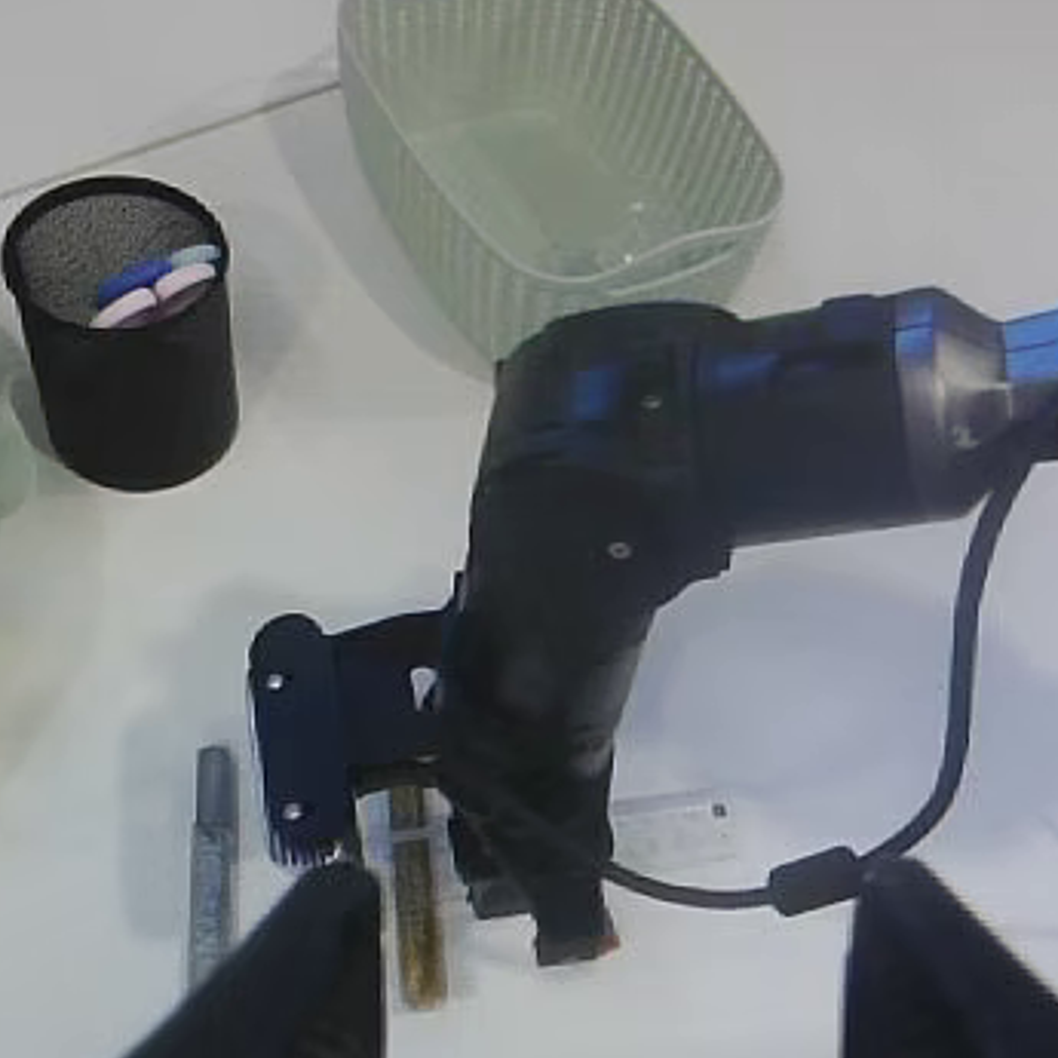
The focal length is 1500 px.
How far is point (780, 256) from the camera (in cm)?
77.7
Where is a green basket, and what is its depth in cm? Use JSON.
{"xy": [556, 139], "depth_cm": 79.7}
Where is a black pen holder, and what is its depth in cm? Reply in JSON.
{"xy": [124, 338], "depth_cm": 56.2}
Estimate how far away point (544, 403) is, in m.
0.398
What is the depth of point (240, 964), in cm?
9.8
